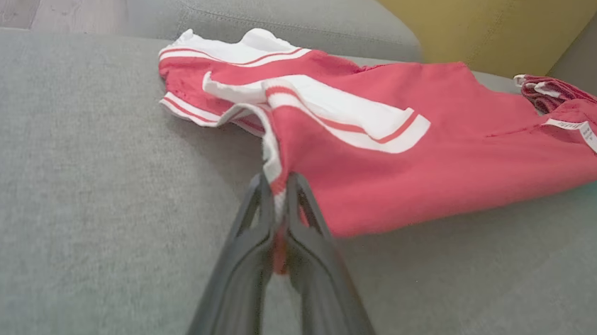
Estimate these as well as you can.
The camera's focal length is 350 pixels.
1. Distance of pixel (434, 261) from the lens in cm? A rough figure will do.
Approx. 19 cm
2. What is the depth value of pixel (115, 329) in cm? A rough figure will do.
Approx. 12 cm
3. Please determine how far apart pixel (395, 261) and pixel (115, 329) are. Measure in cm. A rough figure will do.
Approx. 13 cm
